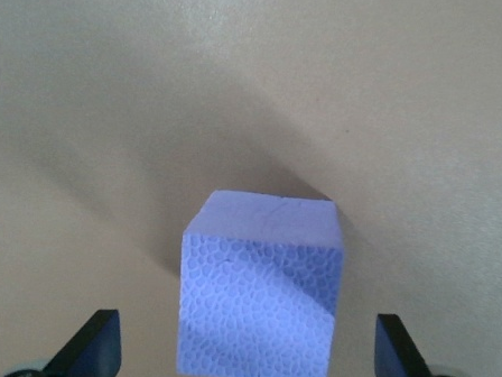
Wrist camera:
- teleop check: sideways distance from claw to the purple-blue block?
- right: 0.5 centimetres
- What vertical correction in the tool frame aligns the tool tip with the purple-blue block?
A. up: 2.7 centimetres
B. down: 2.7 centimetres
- A.
